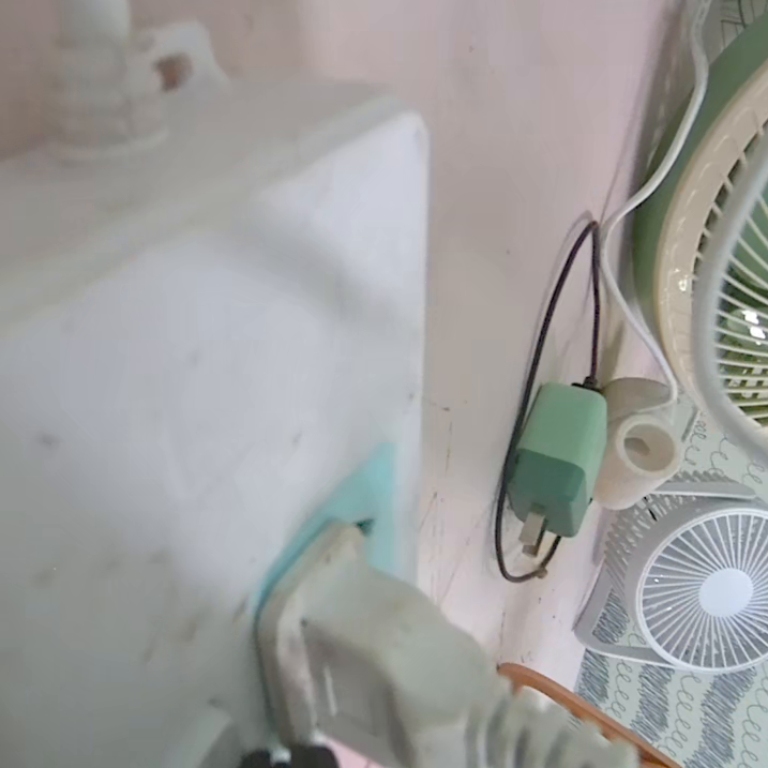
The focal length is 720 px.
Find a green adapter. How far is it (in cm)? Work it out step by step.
Location: (553, 468)
Edges: (540, 516), (576, 385)
Apparent size = sqrt((576 - 540)^2 + (516 - 385)^2) = 136 px
Real size ≈ 5.1 cm
Depth = focal length * real size / apparent size = 720 * 5.1 / 136 = 27.0 cm
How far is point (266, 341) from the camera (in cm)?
7.2
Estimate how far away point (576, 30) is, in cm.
22.4
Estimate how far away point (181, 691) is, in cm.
7.6
